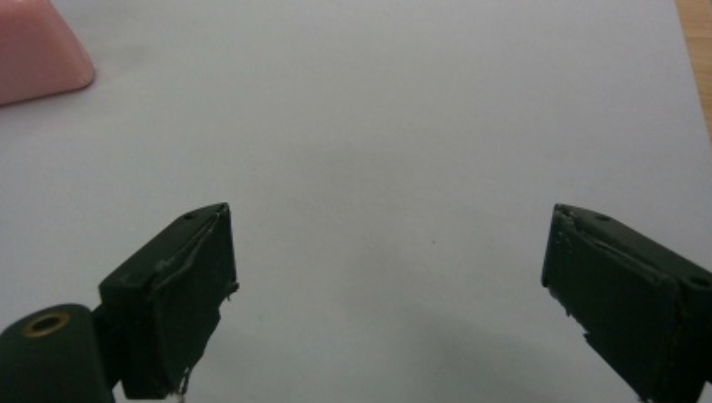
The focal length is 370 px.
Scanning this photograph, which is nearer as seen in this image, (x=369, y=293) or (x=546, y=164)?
(x=369, y=293)

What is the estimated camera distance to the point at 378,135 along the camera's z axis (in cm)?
18.9

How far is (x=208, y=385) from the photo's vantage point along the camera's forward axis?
123 millimetres

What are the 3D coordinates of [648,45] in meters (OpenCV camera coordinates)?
(0.189, -0.101, 0.237)

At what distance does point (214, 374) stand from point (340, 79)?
0.16 meters

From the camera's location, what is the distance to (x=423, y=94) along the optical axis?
20.7 centimetres

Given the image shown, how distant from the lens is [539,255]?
150 mm

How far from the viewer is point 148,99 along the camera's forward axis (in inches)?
8.19

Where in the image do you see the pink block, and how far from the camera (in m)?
(34, 50), 0.189 m

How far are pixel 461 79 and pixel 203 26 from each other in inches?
7.00

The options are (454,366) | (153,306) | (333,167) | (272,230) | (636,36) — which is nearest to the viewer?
(153,306)

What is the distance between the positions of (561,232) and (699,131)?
178mm

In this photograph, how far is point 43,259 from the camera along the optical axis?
0.495 ft

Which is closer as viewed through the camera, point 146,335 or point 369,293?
point 146,335

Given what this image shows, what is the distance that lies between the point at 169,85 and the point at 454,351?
206 millimetres

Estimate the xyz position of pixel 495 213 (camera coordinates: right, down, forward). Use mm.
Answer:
(61, 5, 162)

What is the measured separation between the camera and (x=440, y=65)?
0.22 metres

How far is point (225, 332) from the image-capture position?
133 millimetres
